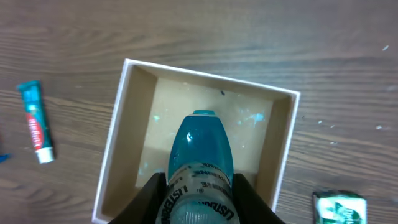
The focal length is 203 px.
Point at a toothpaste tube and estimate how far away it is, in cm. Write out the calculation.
Position in the image: (35, 122)
Opposite edges: (27, 82), (49, 161)
Size in pixels = sqrt((49 - 27)^2 + (161 - 82)^2) = 82 px
Actual size: about 14.4 cm
Distance = focal length * actual size / size in pixels = 203 * 14.4 / 82 = 35.6 cm
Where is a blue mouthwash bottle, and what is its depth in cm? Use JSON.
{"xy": [202, 149], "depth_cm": 10.8}
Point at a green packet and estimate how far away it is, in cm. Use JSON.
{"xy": [339, 209], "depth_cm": 25.5}
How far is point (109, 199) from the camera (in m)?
0.246
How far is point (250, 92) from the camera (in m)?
0.272
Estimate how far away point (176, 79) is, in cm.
30.2
